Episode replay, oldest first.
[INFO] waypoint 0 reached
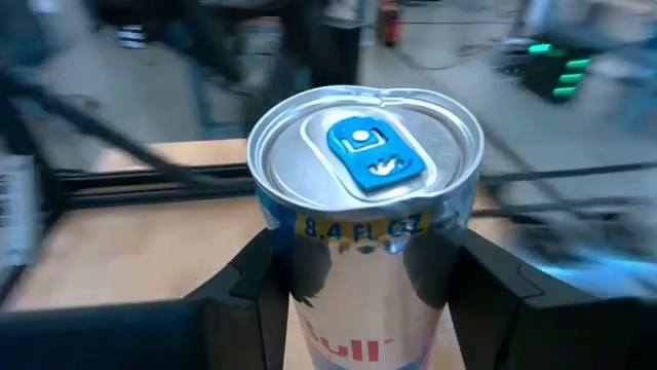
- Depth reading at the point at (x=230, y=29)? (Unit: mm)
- ~205 millimeters
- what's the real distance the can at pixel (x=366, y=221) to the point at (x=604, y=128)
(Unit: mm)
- ~3501 millimeters
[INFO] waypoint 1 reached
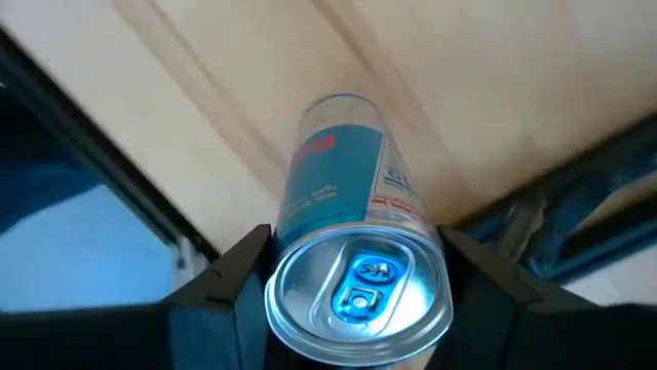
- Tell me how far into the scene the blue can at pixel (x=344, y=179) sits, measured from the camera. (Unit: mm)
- ~97 millimeters
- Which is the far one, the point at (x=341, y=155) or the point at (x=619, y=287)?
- The point at (x=619, y=287)
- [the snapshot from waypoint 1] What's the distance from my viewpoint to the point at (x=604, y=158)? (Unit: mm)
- ~196 millimeters
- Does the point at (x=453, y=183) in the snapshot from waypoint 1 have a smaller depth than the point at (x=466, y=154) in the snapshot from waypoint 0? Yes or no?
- No
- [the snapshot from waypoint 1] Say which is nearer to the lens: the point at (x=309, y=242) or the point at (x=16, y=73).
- The point at (x=309, y=242)
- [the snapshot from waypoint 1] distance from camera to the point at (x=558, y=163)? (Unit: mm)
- ~214 millimeters
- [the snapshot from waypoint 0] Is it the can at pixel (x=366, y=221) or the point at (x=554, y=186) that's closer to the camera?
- The can at pixel (x=366, y=221)
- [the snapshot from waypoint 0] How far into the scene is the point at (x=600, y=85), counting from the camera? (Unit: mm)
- ~3357 millimeters
